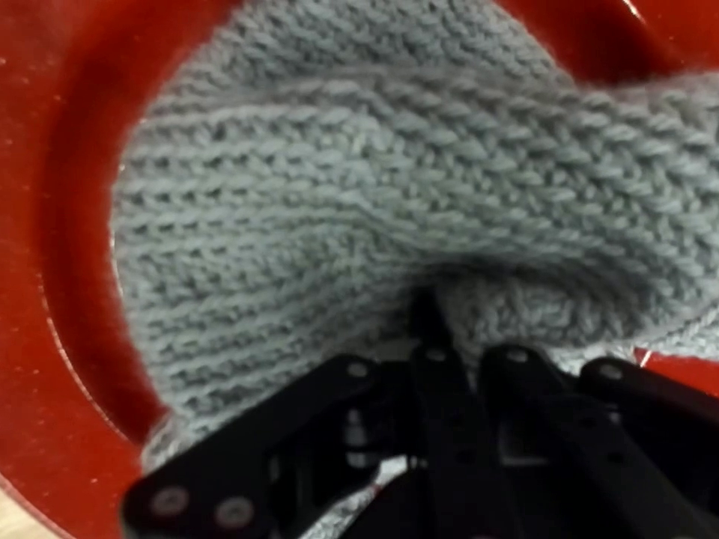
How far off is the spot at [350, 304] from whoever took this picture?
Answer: About 6.0in from the camera.
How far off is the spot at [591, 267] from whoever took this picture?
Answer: About 5.5in from the camera.
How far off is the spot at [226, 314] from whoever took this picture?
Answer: About 5.9in from the camera.
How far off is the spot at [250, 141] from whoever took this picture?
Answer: About 5.3in from the camera.
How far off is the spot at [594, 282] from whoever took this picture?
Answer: About 5.5in from the camera.
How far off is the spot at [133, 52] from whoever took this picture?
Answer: About 6.0in from the camera.
